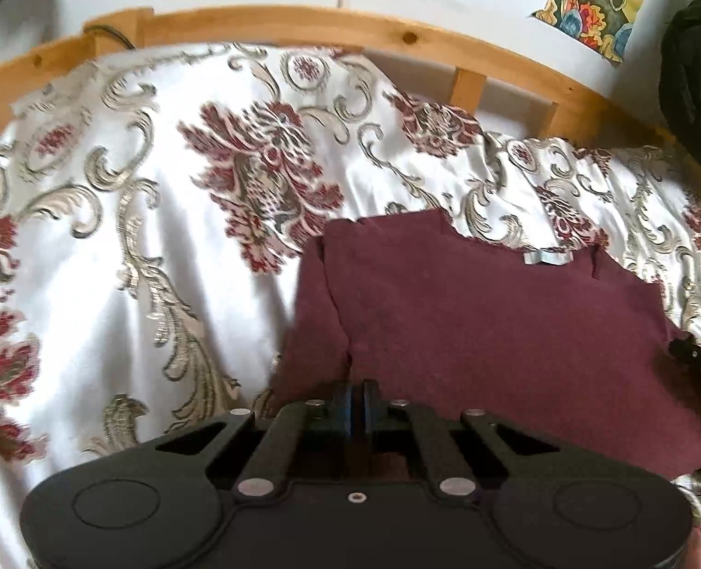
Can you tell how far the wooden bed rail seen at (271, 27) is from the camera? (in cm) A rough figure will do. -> 36 cm.
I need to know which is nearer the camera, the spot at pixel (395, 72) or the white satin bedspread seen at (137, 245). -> The white satin bedspread seen at (137, 245).
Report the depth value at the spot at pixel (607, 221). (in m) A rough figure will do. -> 0.35 m.
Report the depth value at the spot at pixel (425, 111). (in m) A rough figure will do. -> 0.43 m.
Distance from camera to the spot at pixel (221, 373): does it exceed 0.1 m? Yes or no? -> Yes.
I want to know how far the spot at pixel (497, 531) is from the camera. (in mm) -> 42 mm.
